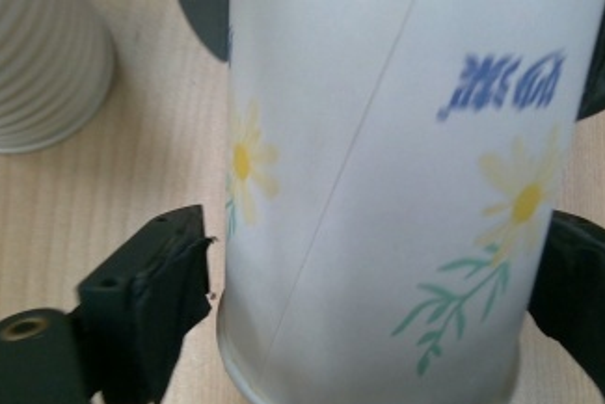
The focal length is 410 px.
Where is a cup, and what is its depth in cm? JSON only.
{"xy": [393, 213], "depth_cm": 5.1}
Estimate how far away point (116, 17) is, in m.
0.161
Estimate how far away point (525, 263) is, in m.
0.061
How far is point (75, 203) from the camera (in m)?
0.149
